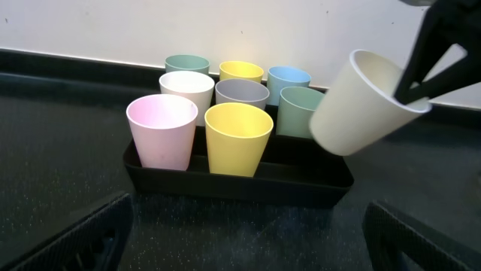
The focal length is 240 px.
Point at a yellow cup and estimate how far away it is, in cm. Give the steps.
Location: (239, 124)
Opposite edges: (233, 175), (240, 103)
Apparent size = √((240 − 233)² + (175 − 103)²) = 72 px
Actual size ≈ 8.6 cm
Depth = focal length × actual size ÷ apparent size = 240 × 8.6 ÷ 72 = 28.7 cm
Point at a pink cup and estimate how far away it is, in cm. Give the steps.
Location: (161, 113)
Opposite edges: (157, 167), (163, 94)
Apparent size = √((163 − 157)² + (167 − 94)²) = 73 px
Actual size ≈ 8.7 cm
Depth = focal length × actual size ÷ apparent size = 240 × 8.7 ÷ 73 = 28.6 cm
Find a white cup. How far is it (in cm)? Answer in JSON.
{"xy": [359, 114], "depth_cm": 19.6}
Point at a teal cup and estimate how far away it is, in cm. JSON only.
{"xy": [293, 126], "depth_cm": 33.9}
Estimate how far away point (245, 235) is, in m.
0.251
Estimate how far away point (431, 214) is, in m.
0.303
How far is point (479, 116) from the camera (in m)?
0.510
